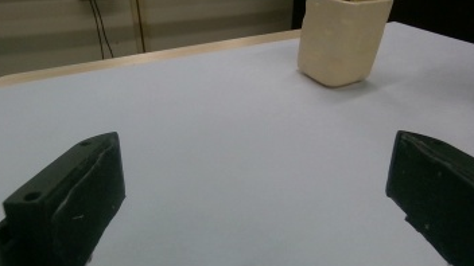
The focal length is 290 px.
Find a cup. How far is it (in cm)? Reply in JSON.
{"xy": [342, 23], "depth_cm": 33.3}
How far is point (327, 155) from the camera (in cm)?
27.3
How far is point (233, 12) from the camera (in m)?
1.710
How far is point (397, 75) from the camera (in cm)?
42.4
